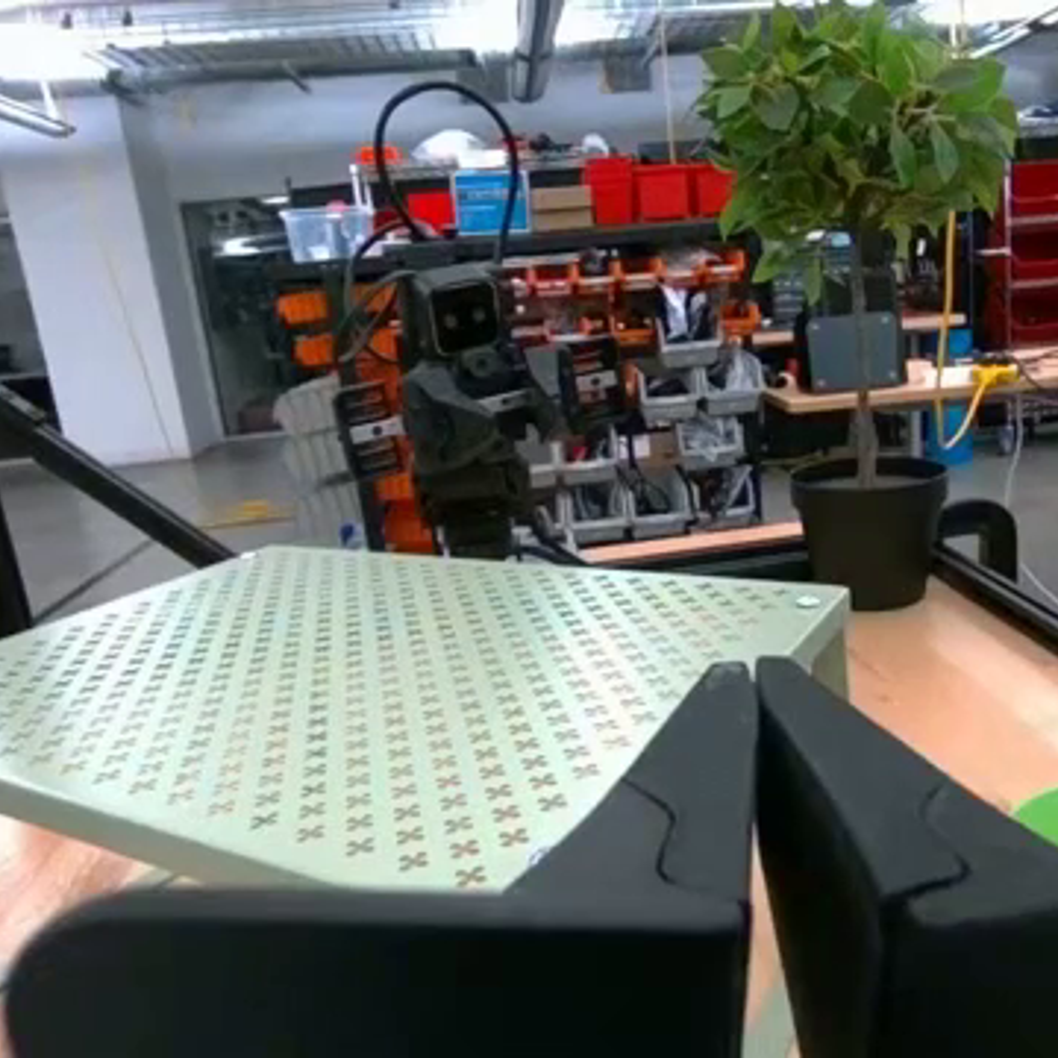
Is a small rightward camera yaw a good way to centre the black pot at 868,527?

Yes.

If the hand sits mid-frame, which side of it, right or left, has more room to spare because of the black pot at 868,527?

Left.

